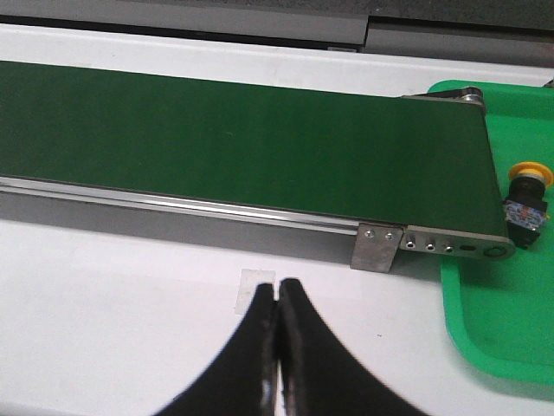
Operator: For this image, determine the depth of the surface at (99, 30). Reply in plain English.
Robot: Roughly 618 millimetres from the viewpoint.
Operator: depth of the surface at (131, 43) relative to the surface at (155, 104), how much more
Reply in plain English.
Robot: It's 183 millimetres deeper.
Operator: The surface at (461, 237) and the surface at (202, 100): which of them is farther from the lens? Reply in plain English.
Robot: The surface at (202, 100) is further.
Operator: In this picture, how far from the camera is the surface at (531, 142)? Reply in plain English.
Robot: The depth is 468 millimetres.
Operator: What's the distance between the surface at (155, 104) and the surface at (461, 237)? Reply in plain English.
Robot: It's about 293 millimetres.
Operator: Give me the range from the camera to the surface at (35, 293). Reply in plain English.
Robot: About 365 millimetres.
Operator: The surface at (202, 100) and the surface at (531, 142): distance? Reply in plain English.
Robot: Close to 355 millimetres.
